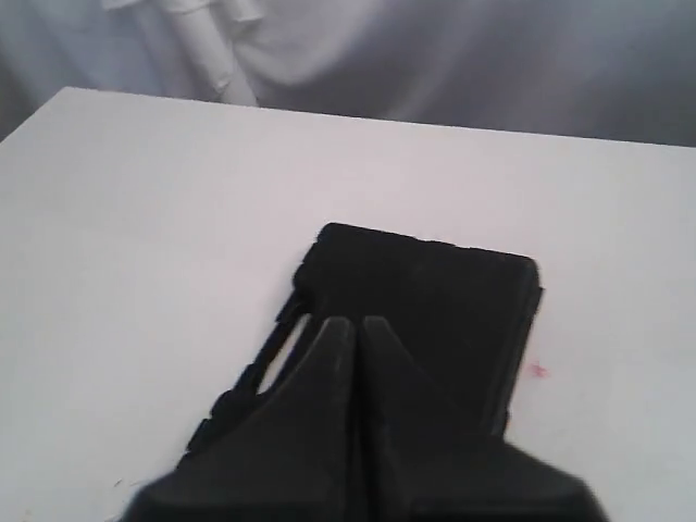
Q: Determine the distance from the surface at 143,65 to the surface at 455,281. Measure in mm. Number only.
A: 823
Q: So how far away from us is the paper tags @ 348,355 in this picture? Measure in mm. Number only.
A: not in this picture
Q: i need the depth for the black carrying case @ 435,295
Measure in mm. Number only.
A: 448
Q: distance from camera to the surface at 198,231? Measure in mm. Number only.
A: 656
